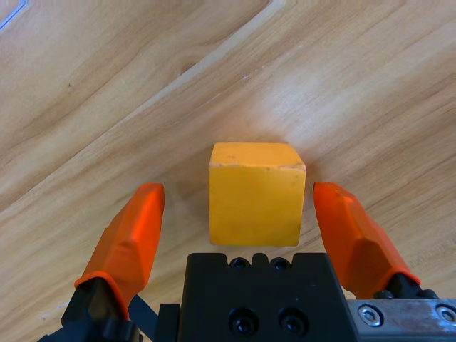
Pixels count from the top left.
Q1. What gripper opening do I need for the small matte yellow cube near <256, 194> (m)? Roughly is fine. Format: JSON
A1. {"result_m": 0.04}

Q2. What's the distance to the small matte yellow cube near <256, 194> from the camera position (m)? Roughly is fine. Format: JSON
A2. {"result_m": 0.12}

